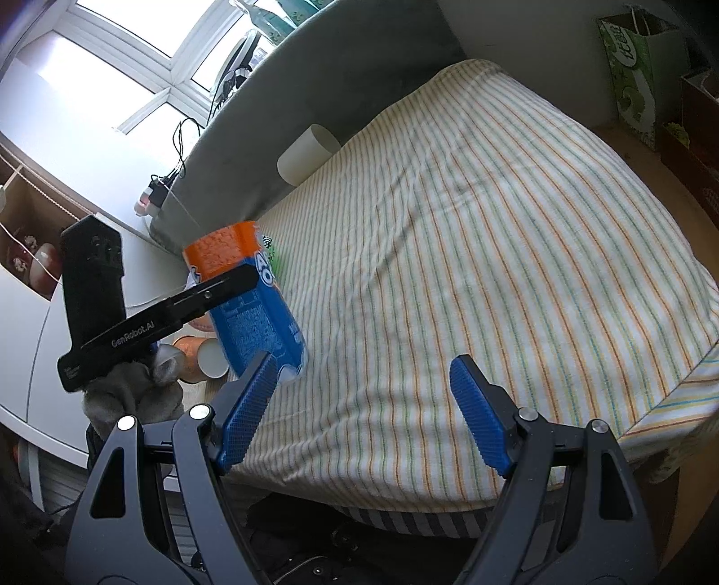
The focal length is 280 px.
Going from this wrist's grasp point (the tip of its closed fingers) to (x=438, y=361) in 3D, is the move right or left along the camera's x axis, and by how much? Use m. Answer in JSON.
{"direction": "right", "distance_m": 0.045}

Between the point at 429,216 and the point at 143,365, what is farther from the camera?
the point at 429,216

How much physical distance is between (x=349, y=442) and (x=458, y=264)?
0.142 m

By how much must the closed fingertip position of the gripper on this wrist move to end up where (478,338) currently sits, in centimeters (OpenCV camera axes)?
(6.6, -0.7, 1.7)

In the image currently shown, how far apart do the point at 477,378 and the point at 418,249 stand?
131 millimetres

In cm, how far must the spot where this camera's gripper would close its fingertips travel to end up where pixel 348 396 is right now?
7.4

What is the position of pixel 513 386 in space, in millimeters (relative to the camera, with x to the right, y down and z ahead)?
(76, 50, 117)

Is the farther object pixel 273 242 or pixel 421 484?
pixel 273 242

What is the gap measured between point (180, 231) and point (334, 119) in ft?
1.594

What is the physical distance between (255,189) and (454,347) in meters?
0.502

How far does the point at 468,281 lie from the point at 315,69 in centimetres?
39.0

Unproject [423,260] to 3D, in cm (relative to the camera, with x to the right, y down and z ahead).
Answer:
(4.6, -1.9, 19.9)

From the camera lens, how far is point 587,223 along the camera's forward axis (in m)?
0.117

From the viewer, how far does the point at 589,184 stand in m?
0.121

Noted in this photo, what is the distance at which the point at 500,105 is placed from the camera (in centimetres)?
20.3

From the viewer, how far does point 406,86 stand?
13.80 inches

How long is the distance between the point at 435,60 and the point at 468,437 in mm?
465

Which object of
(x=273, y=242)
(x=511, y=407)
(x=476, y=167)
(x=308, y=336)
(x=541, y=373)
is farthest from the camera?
(x=273, y=242)

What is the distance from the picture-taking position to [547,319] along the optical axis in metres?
0.119

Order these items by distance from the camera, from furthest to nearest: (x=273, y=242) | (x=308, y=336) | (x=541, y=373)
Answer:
(x=273, y=242) > (x=308, y=336) > (x=541, y=373)

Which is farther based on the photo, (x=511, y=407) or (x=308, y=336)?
(x=308, y=336)

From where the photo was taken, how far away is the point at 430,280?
0.618 ft

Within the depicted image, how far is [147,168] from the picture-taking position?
2.199 ft

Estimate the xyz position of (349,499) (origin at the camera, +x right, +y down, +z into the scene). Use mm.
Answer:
(-8, 160, 163)

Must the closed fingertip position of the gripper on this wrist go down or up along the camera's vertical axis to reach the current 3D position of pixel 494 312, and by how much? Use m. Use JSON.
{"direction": "up", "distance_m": 0.022}

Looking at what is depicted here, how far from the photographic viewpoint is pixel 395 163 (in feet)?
0.919

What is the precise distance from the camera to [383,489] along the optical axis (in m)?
0.139
